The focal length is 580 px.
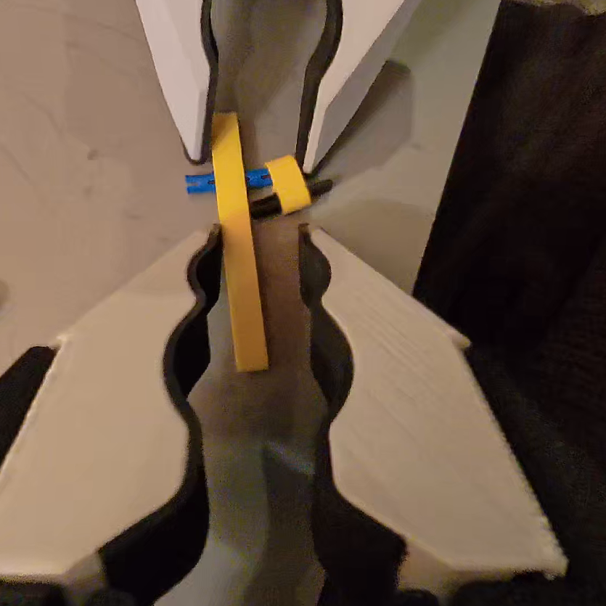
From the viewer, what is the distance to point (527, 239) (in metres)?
0.242

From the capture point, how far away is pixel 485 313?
0.235 meters

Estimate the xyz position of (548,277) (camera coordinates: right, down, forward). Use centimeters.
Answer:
(9.1, -1.0, 22.6)

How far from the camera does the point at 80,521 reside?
67 millimetres

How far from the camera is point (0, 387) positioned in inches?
3.31

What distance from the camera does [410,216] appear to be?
16.6 centimetres

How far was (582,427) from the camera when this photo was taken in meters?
0.184

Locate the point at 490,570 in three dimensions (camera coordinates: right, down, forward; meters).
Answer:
(0.020, 0.029, 0.066)

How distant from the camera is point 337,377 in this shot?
104mm

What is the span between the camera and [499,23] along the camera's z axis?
0.968 ft

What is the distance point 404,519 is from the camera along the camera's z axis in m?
0.070
